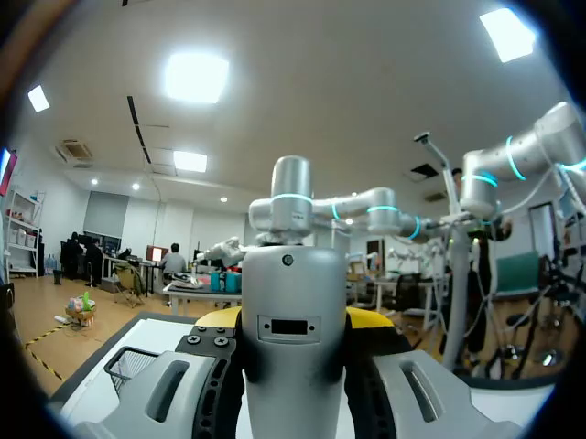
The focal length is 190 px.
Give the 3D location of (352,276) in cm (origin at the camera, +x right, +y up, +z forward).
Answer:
(126.4, -115.2, 422.7)

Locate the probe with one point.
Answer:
(293, 339)

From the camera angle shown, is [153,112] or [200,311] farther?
[200,311]

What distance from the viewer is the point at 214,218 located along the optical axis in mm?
4658

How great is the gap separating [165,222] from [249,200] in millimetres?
2249

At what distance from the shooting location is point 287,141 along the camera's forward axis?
248.1 cm

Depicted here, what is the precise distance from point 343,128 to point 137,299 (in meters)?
4.692

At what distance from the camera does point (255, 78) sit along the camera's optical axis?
142.0cm

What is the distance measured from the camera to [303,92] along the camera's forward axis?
1631 millimetres

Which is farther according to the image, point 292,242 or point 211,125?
point 211,125

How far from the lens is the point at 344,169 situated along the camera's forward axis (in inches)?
123.19

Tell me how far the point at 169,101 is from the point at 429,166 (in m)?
3.890

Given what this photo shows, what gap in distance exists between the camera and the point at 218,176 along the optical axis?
3.442 metres

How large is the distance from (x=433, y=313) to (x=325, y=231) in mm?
3547

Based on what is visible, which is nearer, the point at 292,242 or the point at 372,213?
the point at 292,242

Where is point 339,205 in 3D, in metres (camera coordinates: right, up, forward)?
(0.182, 0.093, 0.837)

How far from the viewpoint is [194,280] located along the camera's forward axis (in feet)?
4.828

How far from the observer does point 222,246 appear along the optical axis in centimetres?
160.0
